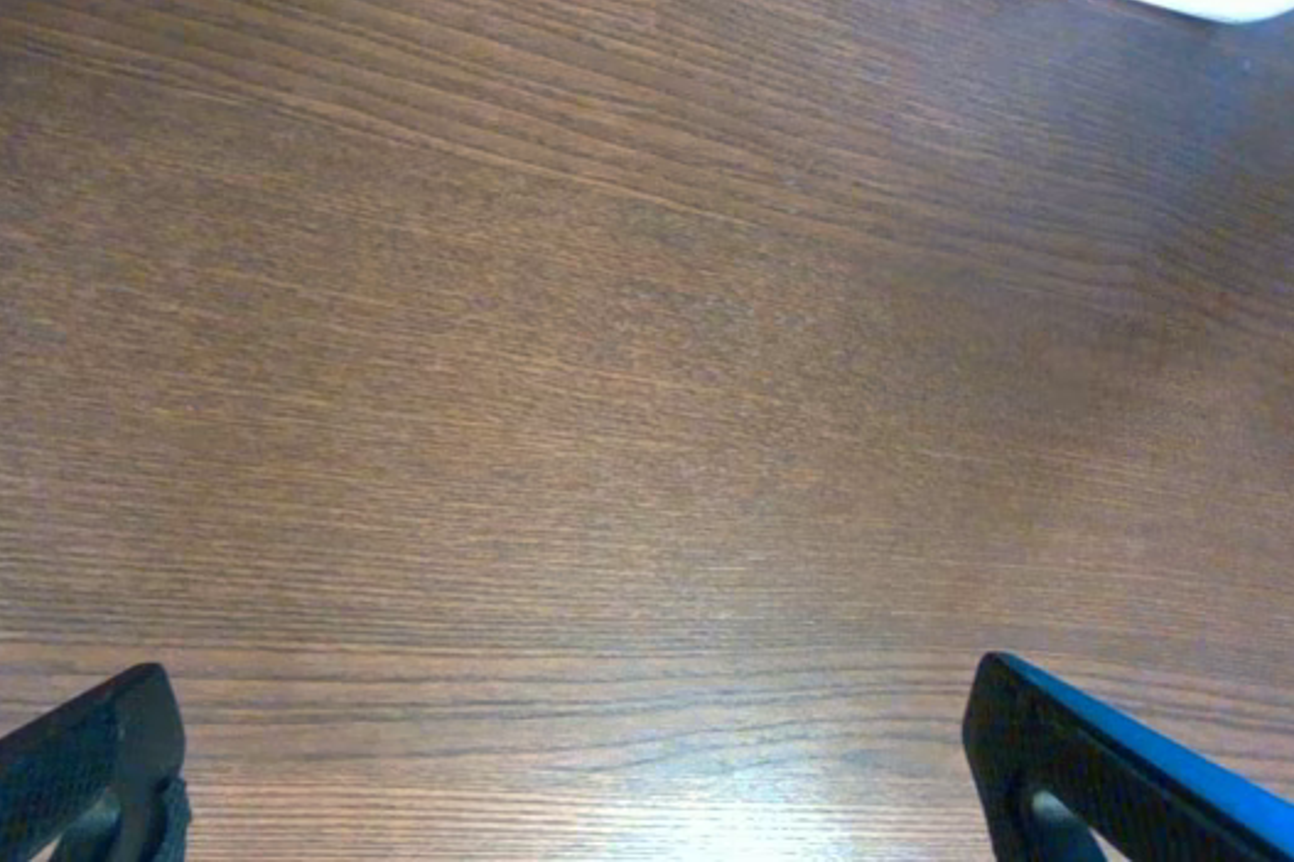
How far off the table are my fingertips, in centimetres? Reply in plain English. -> The drop is 13.4 cm.
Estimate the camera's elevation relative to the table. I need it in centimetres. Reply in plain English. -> It's 22.6 cm up.
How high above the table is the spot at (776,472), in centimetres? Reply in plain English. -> It's 0.0 cm up.
